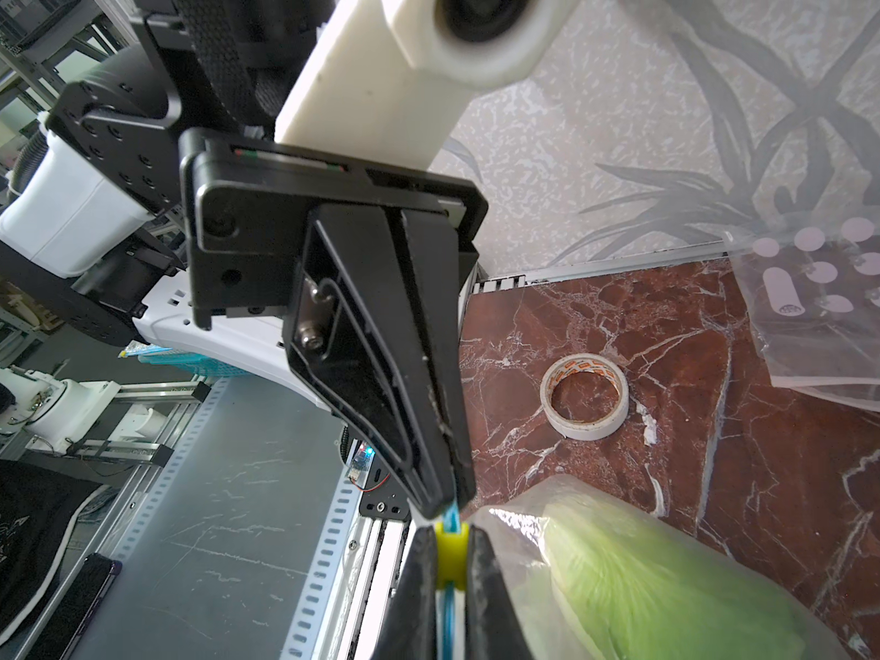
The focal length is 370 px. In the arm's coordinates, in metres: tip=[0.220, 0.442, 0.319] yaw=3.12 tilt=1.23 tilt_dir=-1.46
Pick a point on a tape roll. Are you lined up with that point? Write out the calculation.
Tape roll: at (589, 432)
Spot straight below the gripper: (575, 650)
Error right in the image ≈ 0.051 m
Error up in the image ≈ 0.167 m
Image right, in the arm's axes = (cos(yaw), sin(yaw)) = (cos(3.12), sin(3.12)) = (-1.000, 0.022)
Image up, in the arm's axes = (-sin(yaw), cos(yaw)) = (-0.022, -1.000)
Move = error right × image right + error up × image up = 0.051 × (-1.000, 0.022) + 0.167 × (-0.022, -1.000) = (-0.055, -0.166) m
Target = tip + move = (0.220, 0.442) + (-0.055, -0.166) = (0.165, 0.276) m
Distance to move = √((-0.055)² + (-0.166)²) = 0.175 m
Lined up (within 0.02 m)? 0.175 ≥ 0.02, so no
